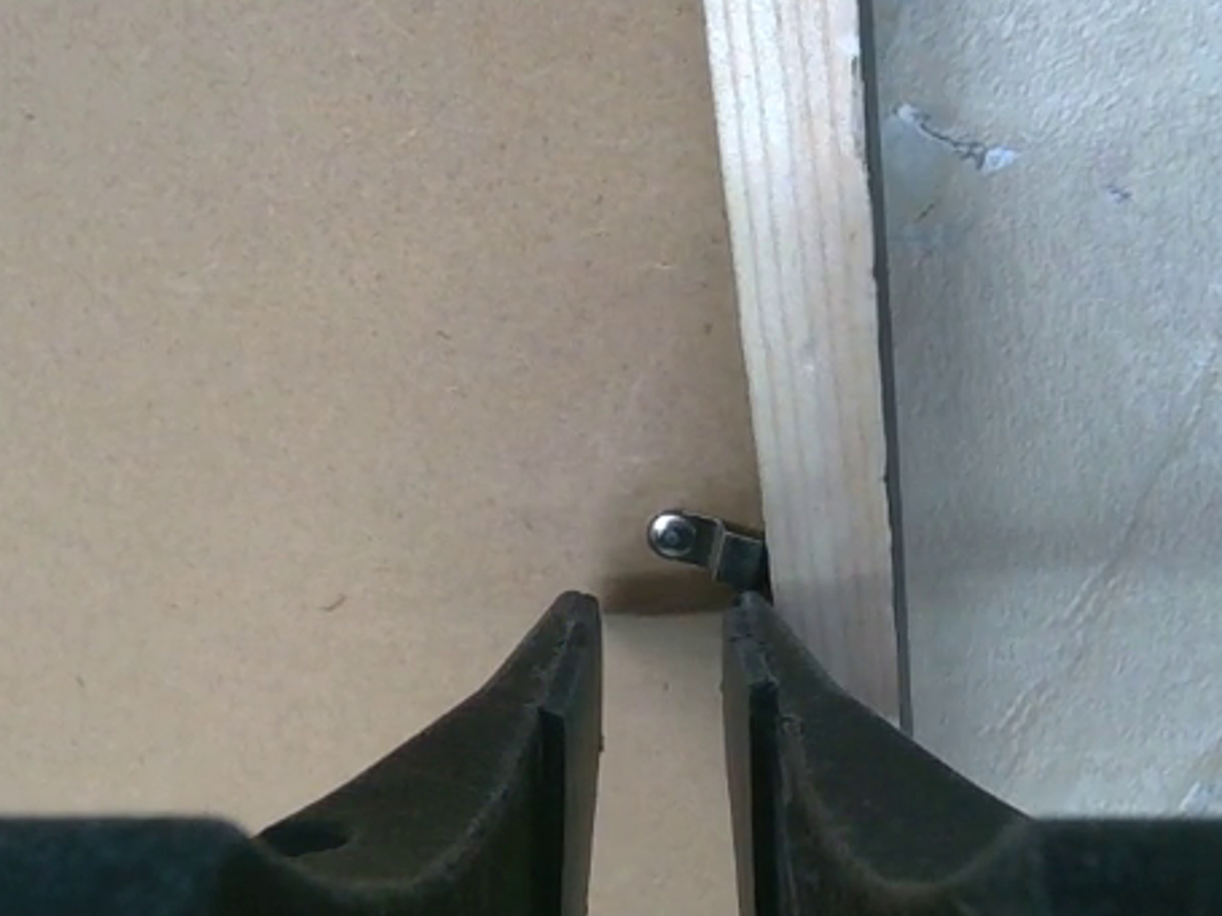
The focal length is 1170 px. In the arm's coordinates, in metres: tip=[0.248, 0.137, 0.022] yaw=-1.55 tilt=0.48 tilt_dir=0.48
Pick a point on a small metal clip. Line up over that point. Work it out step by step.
Small metal clip: pixel (688, 538)
Spot straight below the gripper: (680, 573)
Offset right in the picture ≈ 0.001 m
Offset up in the picture ≈ 0.006 m
Picture right, in the arm's axes = (cos(yaw), sin(yaw)) = (cos(-1.55), sin(-1.55)) = (0.021, -1.000)
Picture up, in the arm's axes = (-sin(yaw), cos(yaw)) = (1.000, 0.021)
Move = offset right * picture right + offset up * picture up = 0.001 * (0.021, -1.000) + 0.006 * (1.000, 0.021) = (0.006, -0.001) m
Target = tip + move = (0.248, 0.137) + (0.006, -0.001) = (0.254, 0.136) m
Length of the move = sqrt(0.006^2 + (-0.001)^2) = 0.006 m
Lined up already (within 0.02 m)? 0.006 < 0.02, so yes
